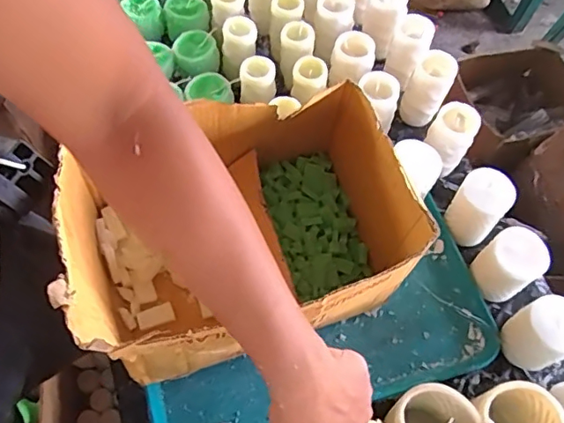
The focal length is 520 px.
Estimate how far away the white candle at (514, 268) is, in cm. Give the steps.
Endpoints: (476, 284), (542, 239)
Actual span ≈ 10.3 cm
Apparent span = √((542 - 476)² + (284 - 239)²) = 80 px
Depth = focal length × actual span / apparent span = 520 × 10.3 / 80 = 67.0 cm
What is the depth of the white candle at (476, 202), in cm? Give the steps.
Endpoints: (506, 175), (453, 236)
Actual span ≈ 11.2 cm
Apparent span = √((506 - 453)² + (236 - 175)²) = 81 px
Depth = focal length × actual span / apparent span = 520 × 11.2 / 81 = 71.9 cm
